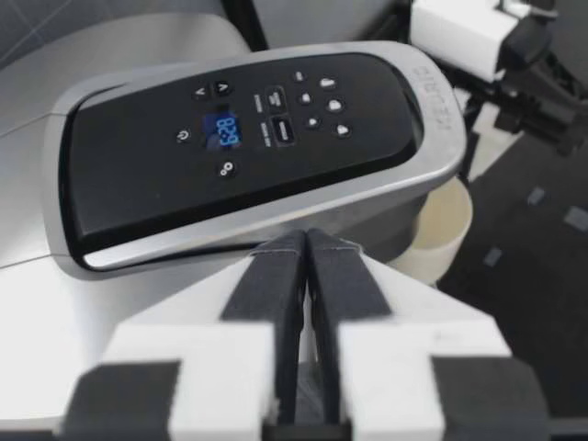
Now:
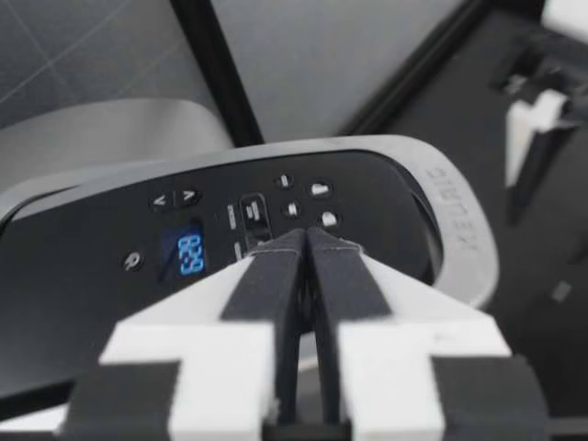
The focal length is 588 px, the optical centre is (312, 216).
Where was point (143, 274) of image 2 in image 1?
[191, 146]
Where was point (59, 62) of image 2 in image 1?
out of view
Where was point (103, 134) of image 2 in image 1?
[145, 42]
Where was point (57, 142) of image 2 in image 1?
[107, 49]
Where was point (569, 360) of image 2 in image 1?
[537, 254]
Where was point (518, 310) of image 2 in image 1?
[496, 213]
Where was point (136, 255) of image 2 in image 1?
[185, 132]
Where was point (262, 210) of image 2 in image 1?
[282, 98]
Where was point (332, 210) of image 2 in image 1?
[337, 99]
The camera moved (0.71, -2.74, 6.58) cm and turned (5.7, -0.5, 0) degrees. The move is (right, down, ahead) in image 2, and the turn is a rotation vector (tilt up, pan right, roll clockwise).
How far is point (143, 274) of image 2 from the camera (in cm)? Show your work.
In image 1: (191, 146)
Lens distortion: small
Without the rotation = (191, 146) rotated by (-5.7, 0.5, 0) degrees = (197, 205)
Shift in y = 205 - 274 = -69 px
Pixels from centre = 205 - 216 = -11 px
Depth = (focal length * move down - pixels from centre * move ahead) / shift = (588 * (-2.74) - (-11) * 6.58) / (-69) = (-1611.12 - (-72.38)) / (-69) = -1538.74 / (-69) = 22.3 cm
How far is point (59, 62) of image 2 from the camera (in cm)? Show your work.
In image 1: out of view, so can't triangulate
Depth ~ 34.5 cm
